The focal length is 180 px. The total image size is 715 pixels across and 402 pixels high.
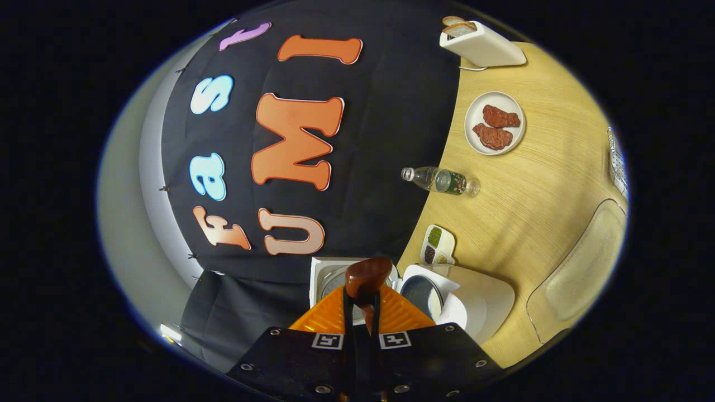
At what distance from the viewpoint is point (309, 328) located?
0.073 meters

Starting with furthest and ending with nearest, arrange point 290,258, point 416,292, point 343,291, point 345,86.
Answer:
point 290,258
point 345,86
point 416,292
point 343,291

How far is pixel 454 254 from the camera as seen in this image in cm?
48.8

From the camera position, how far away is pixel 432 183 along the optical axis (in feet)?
1.305

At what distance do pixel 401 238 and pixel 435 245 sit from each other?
11.32 inches

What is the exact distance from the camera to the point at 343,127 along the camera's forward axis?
1.794 feet

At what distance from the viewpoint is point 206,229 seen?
70.1 cm

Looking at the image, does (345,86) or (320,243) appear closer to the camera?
(345,86)

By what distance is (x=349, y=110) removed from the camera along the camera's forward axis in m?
0.516

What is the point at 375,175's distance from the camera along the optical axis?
25.73 inches

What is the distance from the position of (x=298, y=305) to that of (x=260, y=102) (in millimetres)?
1052

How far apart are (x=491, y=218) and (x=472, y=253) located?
128 mm

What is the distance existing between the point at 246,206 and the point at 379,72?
77.3cm

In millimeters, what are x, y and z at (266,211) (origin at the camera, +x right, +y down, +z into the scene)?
(-383, 33, 677)

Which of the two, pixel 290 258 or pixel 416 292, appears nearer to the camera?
pixel 416 292

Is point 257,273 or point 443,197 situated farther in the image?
point 257,273

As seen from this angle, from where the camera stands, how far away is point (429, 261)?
1.879 ft

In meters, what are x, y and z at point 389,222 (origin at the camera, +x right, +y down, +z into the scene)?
(0.130, 0.090, 0.777)

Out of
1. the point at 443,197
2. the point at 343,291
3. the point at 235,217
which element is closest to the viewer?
the point at 343,291

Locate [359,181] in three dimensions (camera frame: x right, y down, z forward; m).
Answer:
(0.001, -0.094, 0.661)

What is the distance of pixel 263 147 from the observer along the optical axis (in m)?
0.540

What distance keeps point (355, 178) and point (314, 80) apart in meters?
0.427

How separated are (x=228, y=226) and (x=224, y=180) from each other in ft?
0.910
